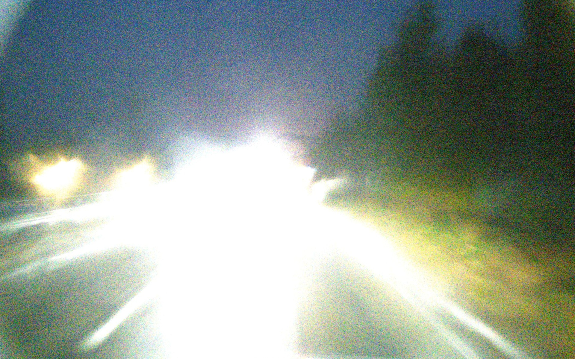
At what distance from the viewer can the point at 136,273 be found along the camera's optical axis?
746 centimetres

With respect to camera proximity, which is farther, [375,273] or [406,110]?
[406,110]

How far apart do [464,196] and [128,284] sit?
10430mm

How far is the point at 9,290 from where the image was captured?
22.0ft

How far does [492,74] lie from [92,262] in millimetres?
10978

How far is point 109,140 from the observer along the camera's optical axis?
1046 inches

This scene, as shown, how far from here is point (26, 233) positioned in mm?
13070

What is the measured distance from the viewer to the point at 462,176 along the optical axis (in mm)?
14598

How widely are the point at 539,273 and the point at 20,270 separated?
315 inches

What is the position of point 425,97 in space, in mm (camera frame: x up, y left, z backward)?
(2764, -4838, -17610)

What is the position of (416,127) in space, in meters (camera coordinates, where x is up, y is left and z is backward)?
(1.81, -4.80, -18.62)

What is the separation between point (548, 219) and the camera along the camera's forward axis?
10.4m

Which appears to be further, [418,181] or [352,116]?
[352,116]

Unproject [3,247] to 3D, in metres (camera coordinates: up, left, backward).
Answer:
(-1.48, 6.31, -10.56)

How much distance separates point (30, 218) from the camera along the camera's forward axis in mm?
11768

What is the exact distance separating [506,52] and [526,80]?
107 inches

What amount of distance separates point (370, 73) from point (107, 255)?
1533cm

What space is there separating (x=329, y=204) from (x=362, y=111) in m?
8.62

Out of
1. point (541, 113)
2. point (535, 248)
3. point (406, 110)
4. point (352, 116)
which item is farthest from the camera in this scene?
point (352, 116)

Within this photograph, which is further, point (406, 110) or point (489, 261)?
point (406, 110)

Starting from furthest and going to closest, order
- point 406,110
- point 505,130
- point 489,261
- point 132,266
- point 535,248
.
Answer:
point 406,110
point 505,130
point 132,266
point 535,248
point 489,261

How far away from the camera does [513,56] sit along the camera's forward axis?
36.0ft

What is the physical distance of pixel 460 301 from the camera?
5526 mm
